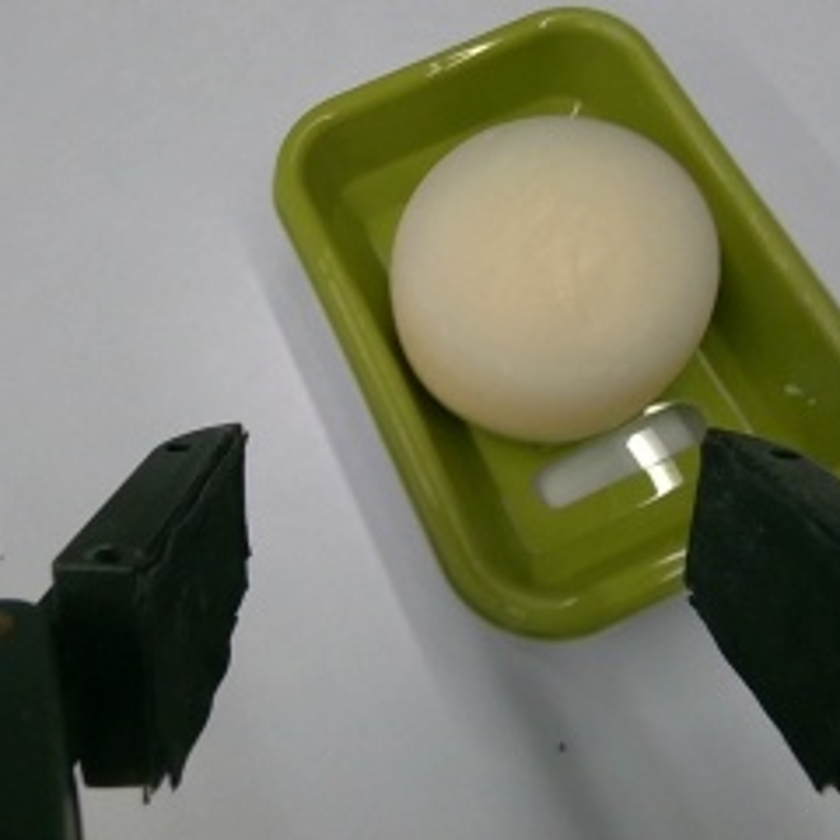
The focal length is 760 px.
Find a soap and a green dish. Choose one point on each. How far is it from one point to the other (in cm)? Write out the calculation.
Soap: pixel (558, 271), depth ≈ 14.6 cm
Green dish: pixel (824, 358), depth ≈ 15.8 cm
Difference across the image ≈ 6.0 cm
Depth difference = 15.8 - 14.6 = 1.2 cm
Straight-line distance = √(difference across the image² + depth difference²) = √(6.0² + 1.2²) = 6.1 cm
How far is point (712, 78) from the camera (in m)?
0.21
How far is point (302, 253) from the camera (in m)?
0.17
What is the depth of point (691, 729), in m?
0.16
